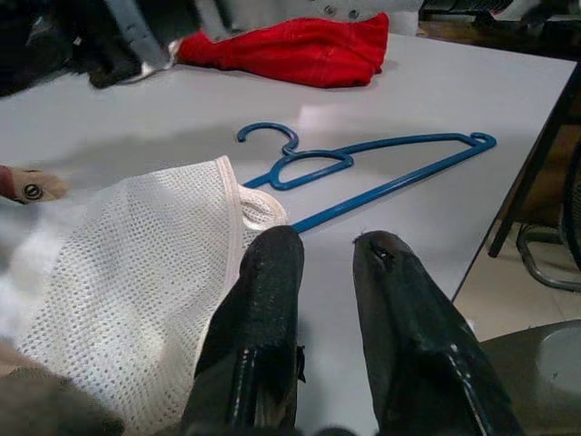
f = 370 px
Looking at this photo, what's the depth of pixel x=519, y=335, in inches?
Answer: 12.0 in
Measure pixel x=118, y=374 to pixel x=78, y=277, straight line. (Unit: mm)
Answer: 54 mm
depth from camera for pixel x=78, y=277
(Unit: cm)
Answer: 16.9 cm
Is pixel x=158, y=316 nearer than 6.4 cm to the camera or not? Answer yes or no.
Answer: no
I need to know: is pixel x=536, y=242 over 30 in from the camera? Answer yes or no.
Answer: yes
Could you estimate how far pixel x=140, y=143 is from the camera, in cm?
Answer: 32.0 cm
